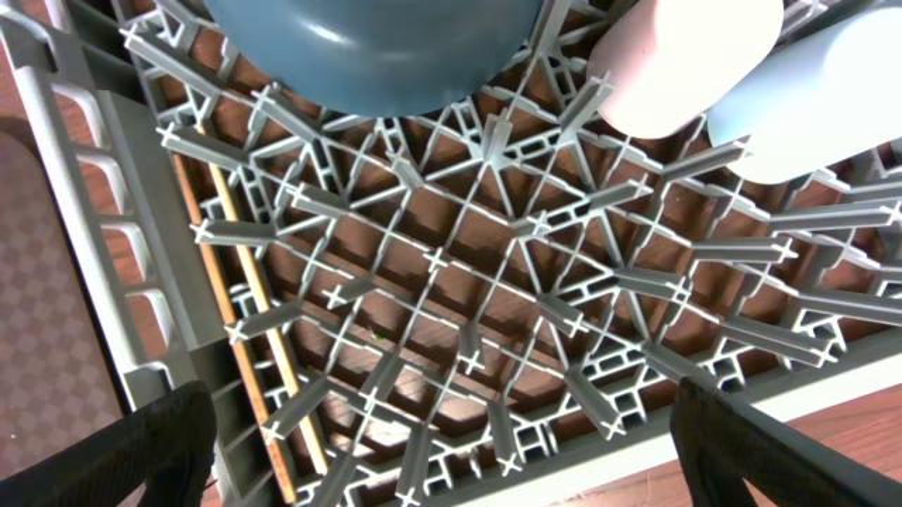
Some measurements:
Query: what depth is the dark blue bowl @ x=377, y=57 at
Tell me briefly.
Result: About 22.3 cm.
Query: The dark blue bowl right of the gripper?
Result: No
